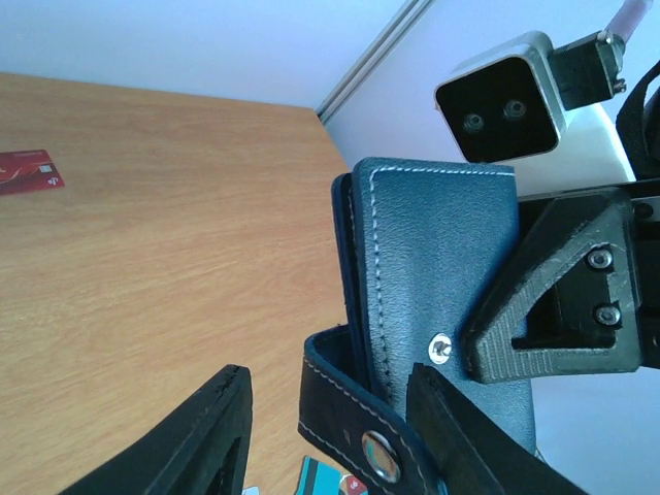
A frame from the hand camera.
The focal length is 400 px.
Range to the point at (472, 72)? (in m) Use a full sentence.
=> In camera coordinates, the point at (472, 72) has a depth of 0.158 m.
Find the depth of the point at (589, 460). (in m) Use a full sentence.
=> Along the camera's viewing axis, the point at (589, 460) is 0.695 m out.
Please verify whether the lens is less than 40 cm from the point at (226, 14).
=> No.
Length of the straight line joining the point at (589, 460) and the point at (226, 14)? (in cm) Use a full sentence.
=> The real-world distance between the point at (589, 460) and the point at (226, 14) is approximately 93.0 cm.
